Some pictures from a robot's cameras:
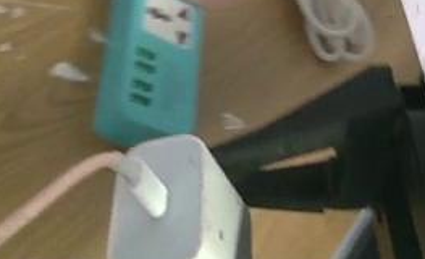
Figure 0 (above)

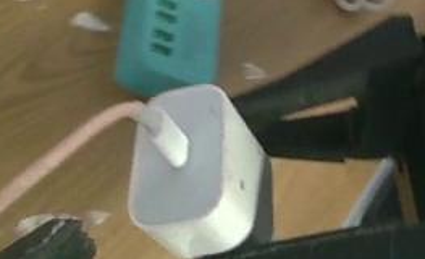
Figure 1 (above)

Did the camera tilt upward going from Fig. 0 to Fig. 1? no
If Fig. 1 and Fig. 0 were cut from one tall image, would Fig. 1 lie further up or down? down
